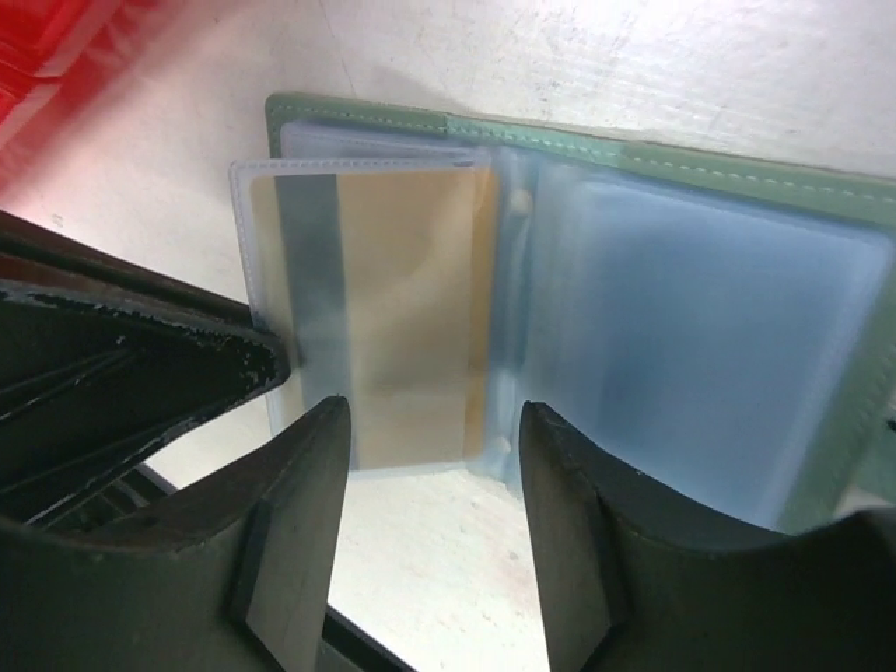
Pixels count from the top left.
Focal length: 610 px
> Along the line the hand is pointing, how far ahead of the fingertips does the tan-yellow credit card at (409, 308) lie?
1.8 cm.
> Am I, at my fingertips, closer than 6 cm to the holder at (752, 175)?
No.
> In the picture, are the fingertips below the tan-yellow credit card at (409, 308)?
Yes.
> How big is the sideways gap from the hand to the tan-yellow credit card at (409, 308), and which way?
Left: 0.6 cm.
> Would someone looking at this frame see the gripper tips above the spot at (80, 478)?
Yes.
